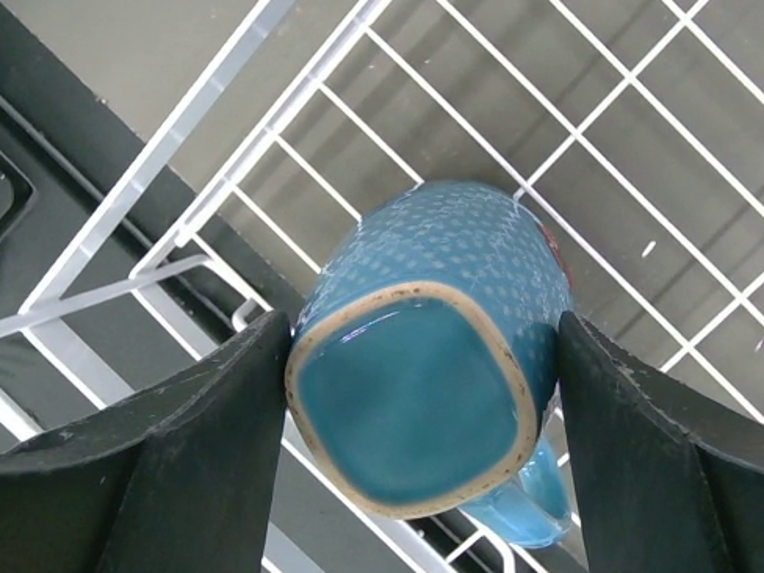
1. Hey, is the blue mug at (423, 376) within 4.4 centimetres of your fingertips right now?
Yes
